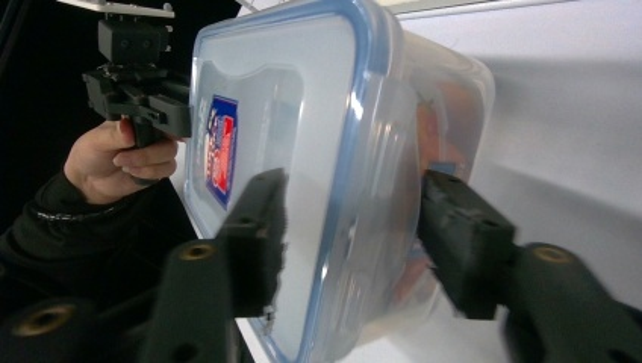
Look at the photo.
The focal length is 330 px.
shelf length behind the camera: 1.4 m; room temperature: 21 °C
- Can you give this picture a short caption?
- Handheld gripper beside a clear plastic tub
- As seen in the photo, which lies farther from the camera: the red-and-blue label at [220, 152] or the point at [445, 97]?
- The red-and-blue label.
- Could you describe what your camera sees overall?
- A clear plastic container with a blue-edged lid sits on its side on a white surface, with some orange items visible inside it. Dark gripper fingers are in the foreground, and at the left a hand in a dark sleeve holds a black gripper-like device close to the lid.
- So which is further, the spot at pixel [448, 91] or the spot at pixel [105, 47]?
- The spot at pixel [105, 47].
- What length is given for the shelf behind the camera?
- 1.4 m
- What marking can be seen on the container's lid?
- A red, white and blue label
